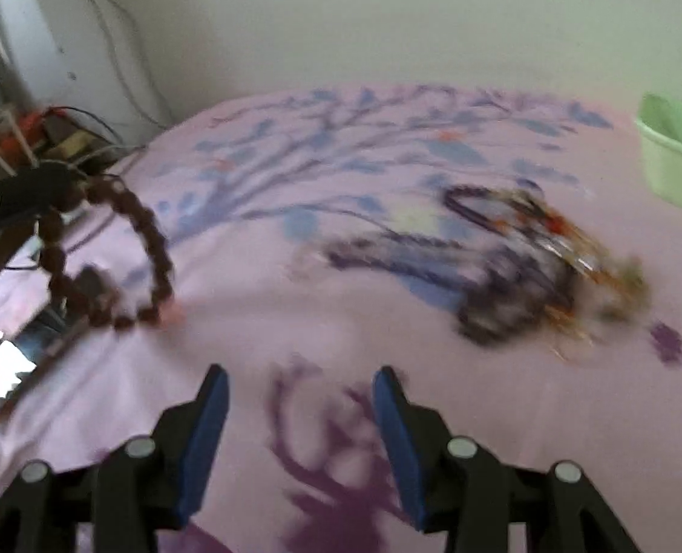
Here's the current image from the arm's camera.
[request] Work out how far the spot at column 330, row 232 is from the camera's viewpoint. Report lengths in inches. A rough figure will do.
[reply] Roughly 10 inches
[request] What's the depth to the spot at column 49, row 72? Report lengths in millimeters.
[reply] Roughly 513 millimeters
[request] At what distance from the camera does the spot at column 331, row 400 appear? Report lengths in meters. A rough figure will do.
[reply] Roughly 0.16 meters
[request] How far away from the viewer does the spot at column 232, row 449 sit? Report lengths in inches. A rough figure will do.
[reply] Roughly 6 inches
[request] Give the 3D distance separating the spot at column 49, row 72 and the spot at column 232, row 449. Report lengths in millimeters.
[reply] Roughly 840 millimeters
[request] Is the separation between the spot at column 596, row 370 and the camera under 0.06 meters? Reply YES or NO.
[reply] NO
